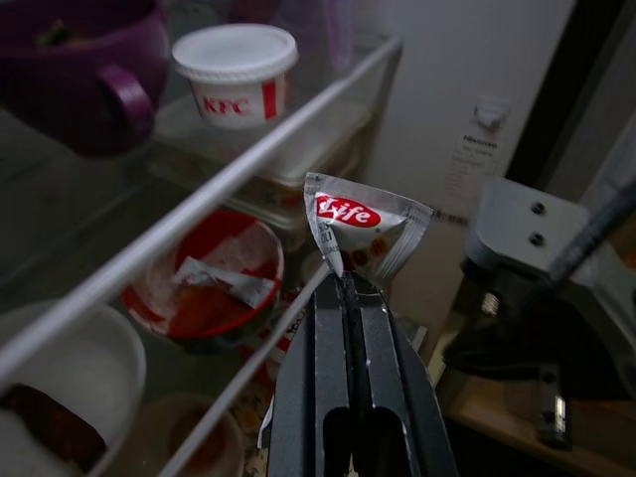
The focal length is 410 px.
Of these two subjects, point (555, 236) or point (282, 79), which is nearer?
point (555, 236)

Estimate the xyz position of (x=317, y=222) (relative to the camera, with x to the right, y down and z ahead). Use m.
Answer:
(-0.001, -0.005, 0.118)

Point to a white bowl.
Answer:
(61, 383)

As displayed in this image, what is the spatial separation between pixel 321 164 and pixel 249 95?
116mm

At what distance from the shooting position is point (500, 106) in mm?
298

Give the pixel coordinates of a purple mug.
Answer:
(75, 61)

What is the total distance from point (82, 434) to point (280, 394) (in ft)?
0.657

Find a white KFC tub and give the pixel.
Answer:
(236,71)

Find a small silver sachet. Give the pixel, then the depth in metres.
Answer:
[363,231], 0.118 metres

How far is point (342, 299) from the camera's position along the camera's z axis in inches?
3.62

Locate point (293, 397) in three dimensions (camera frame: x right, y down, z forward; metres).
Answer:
(-0.005, 0.028, 0.070)

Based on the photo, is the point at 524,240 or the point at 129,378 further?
the point at 129,378

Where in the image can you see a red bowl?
[205, 288]

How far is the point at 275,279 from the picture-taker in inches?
10.84

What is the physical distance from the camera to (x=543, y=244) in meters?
0.138

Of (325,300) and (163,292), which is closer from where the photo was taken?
(325,300)

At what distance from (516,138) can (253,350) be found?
257 mm

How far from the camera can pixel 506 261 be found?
13.4 centimetres

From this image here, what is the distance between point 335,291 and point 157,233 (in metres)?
0.104

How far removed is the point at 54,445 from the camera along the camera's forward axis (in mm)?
207

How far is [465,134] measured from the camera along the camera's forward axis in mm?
325

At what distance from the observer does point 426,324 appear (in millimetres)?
508
